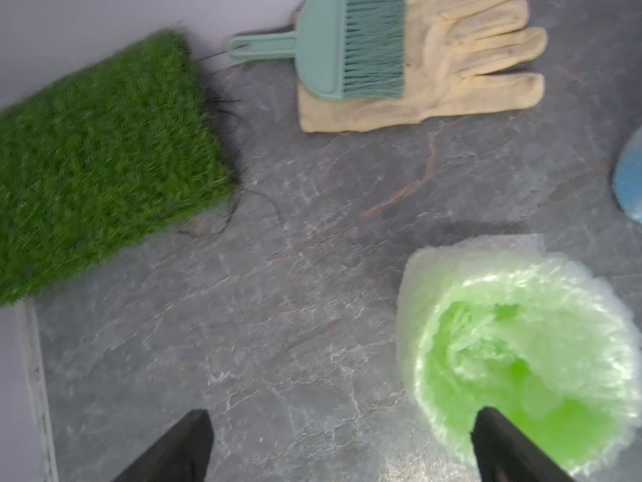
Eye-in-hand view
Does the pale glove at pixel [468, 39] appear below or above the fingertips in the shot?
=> Above.
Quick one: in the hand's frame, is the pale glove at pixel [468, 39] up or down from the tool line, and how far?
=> Up: 13.9 cm.
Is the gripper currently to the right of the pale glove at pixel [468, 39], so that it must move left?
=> No.
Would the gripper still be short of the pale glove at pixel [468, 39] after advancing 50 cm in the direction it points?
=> No.
